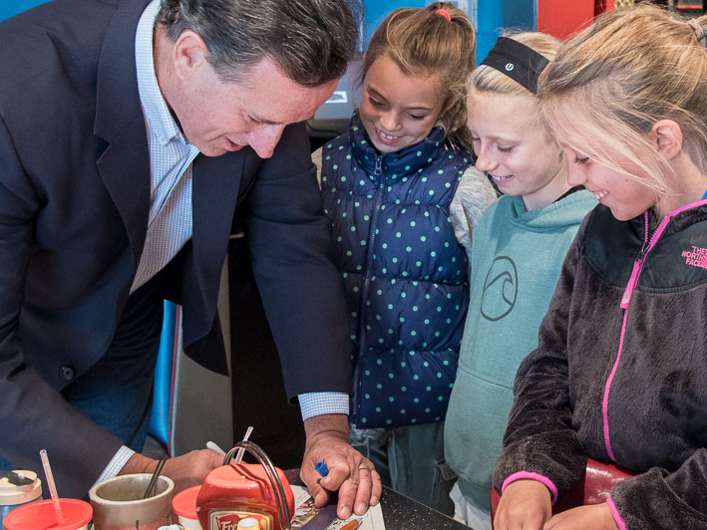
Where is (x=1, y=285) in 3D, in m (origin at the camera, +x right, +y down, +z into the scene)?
(-0.48, 0.03, 1.27)

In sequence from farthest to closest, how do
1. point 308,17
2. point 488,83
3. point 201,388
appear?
point 201,388 > point 488,83 > point 308,17

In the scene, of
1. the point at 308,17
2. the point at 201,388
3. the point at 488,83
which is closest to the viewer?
the point at 308,17

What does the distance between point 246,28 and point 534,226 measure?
70cm

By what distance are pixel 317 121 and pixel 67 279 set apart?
174cm

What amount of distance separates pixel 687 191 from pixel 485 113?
436mm

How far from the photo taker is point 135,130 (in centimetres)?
137

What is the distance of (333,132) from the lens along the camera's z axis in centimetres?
305

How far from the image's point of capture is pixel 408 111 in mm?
1839

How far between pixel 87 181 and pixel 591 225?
30.4 inches

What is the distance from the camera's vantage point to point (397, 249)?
1.84 metres

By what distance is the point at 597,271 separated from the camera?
1.40 metres

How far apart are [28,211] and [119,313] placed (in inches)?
9.9

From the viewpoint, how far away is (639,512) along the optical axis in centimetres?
118

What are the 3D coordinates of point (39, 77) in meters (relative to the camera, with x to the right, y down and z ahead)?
(-0.44, -0.26, 1.29)

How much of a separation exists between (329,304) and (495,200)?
17.3 inches

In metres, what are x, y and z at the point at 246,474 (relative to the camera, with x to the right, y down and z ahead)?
(-0.12, 0.24, 1.05)

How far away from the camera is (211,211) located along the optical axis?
1527 mm

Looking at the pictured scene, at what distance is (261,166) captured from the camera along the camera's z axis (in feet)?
5.31

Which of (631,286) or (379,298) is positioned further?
(379,298)

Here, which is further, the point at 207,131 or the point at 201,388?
the point at 201,388

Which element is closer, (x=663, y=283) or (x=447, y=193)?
(x=663, y=283)

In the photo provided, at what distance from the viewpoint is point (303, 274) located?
1.64 m
